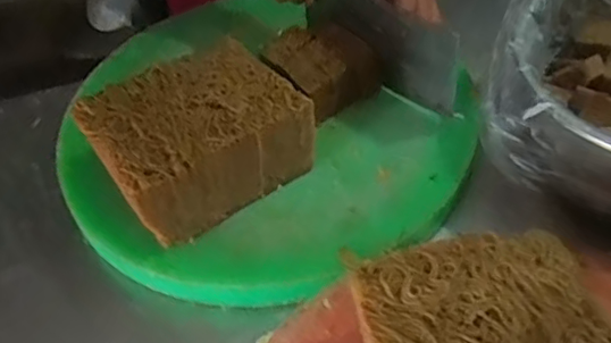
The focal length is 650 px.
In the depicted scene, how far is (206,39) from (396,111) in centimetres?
24.8

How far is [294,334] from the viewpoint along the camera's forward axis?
1.589 feet

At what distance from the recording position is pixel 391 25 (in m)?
0.598

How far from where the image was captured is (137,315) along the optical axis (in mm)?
540

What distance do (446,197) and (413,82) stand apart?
0.117m

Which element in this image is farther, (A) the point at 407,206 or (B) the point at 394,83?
(B) the point at 394,83

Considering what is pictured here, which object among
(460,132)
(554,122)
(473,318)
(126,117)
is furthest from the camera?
(460,132)

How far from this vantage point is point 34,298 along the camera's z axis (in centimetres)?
55.4

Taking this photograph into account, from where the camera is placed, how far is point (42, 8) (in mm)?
1696

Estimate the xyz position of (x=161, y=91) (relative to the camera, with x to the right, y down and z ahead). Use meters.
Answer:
(-0.124, -0.069, 0.564)

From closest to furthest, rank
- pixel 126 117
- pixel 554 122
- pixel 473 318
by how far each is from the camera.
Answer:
pixel 473 318, pixel 554 122, pixel 126 117

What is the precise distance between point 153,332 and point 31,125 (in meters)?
0.295

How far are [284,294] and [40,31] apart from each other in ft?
4.760

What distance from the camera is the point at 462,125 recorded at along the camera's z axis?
603mm

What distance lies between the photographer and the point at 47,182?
63.3 cm

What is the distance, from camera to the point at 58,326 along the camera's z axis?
537 millimetres

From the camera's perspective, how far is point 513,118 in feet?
1.724

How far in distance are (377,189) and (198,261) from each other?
6.47 inches

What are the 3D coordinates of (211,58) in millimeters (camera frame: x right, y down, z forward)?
(-85, -102, 589)

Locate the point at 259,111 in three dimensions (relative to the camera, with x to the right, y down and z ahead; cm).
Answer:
(-3.8, -4.9, 53.6)

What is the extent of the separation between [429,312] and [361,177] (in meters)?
0.191

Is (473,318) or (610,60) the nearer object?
(473,318)

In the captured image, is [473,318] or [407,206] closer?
[473,318]
